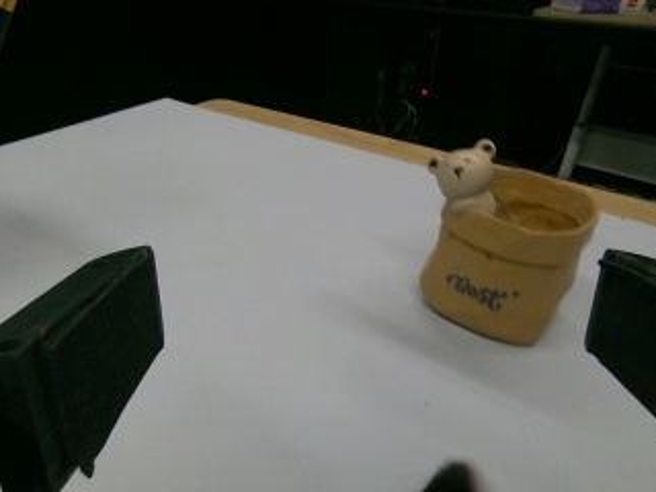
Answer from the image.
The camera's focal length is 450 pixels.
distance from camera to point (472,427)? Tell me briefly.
Approximately 8.2 inches.
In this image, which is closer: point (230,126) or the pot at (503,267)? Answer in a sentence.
The pot at (503,267) sits closer.
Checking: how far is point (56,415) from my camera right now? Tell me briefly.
2.4 inches from the camera.
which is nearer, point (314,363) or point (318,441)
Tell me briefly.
Closer: point (318,441)
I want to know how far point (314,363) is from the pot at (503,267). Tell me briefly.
About 4.4 inches, straight-line.
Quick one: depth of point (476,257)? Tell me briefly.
Depth: 9.1 inches.
